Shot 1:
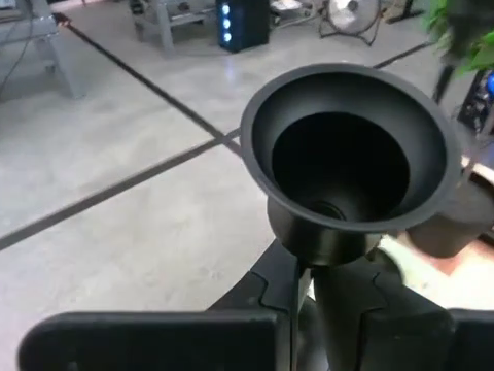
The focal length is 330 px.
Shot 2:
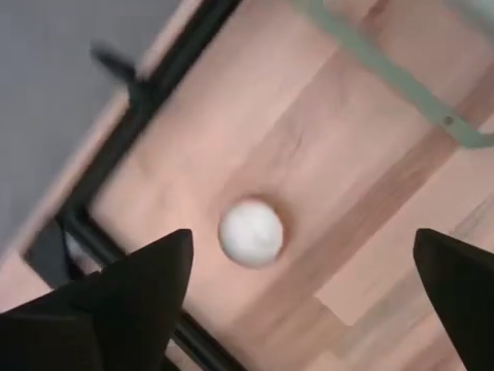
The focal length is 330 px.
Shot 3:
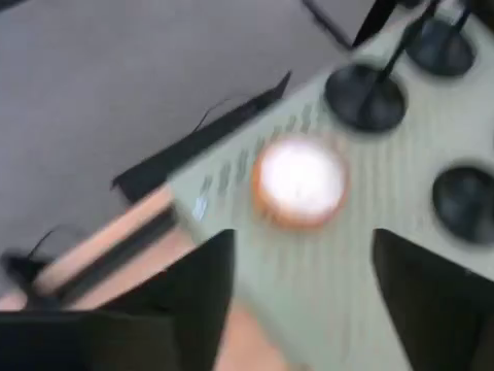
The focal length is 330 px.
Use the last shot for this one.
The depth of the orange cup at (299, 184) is twenty-one centimetres.
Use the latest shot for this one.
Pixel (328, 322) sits twenty-two centimetres from the camera.
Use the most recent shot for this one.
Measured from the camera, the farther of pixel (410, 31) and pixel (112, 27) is pixel (112, 27).
